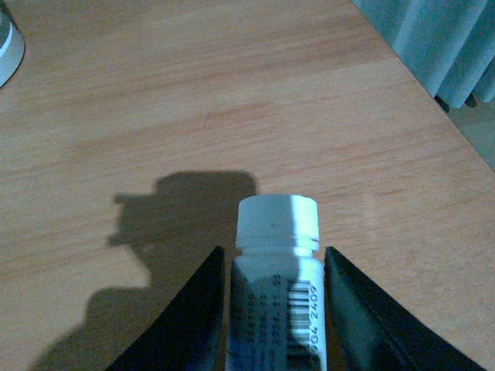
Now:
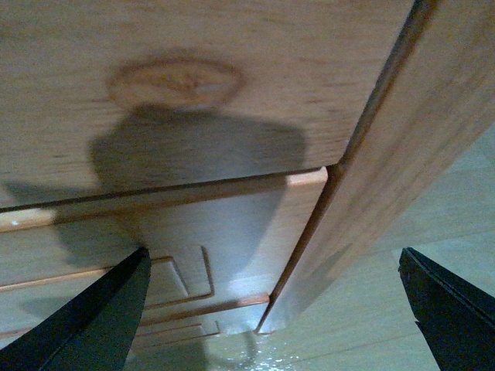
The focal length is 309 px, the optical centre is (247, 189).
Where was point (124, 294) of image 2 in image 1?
on the gripper
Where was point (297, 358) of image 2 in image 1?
out of view
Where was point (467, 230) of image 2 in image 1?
out of view
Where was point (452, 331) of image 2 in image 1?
on the gripper
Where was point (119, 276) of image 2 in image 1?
on the gripper
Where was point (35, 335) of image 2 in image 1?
on the gripper
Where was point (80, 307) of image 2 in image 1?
on the gripper
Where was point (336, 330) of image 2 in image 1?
out of view
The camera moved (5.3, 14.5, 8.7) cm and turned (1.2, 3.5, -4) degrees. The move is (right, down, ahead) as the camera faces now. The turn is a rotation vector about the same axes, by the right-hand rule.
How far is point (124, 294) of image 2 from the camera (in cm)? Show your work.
In image 1: it moves with the camera, so can't triangulate
Depth by eye ≈ 8.1 cm
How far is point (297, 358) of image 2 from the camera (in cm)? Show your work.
In image 1: out of view, so can't triangulate
Depth by eye ≈ 40.2 cm
